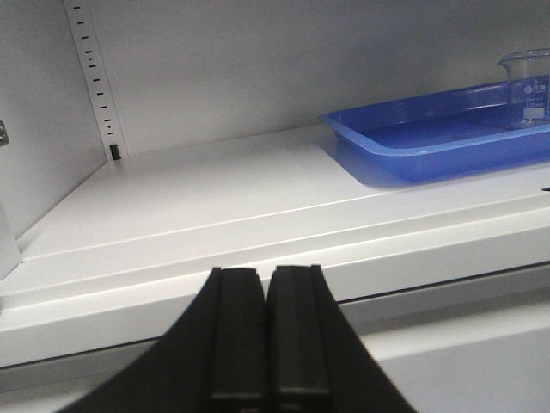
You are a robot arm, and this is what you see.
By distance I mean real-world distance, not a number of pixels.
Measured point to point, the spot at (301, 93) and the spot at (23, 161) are 403 millimeters apart.
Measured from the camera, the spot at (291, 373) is 73 millimeters away.
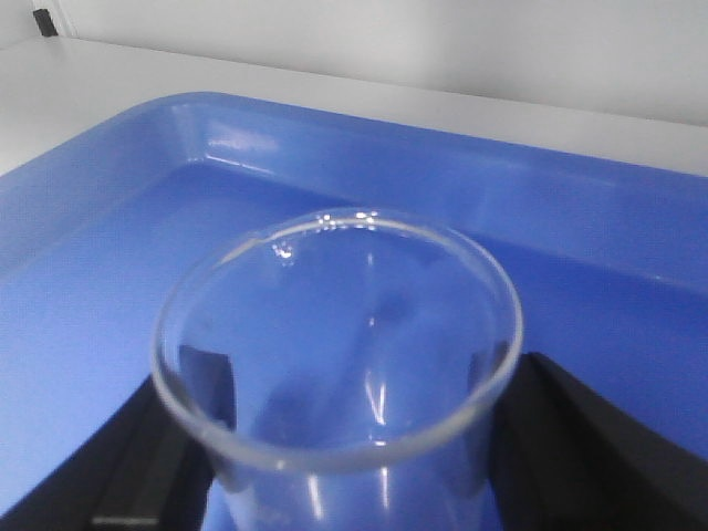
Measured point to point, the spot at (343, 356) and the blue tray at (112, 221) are 160 millimeters apart.
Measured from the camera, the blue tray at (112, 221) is 255 millimeters away.
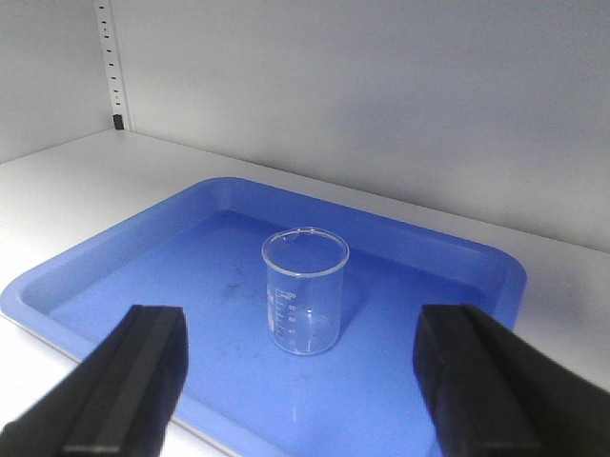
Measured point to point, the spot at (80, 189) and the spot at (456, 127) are 434 millimeters apart.
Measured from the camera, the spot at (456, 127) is 492 millimeters away.
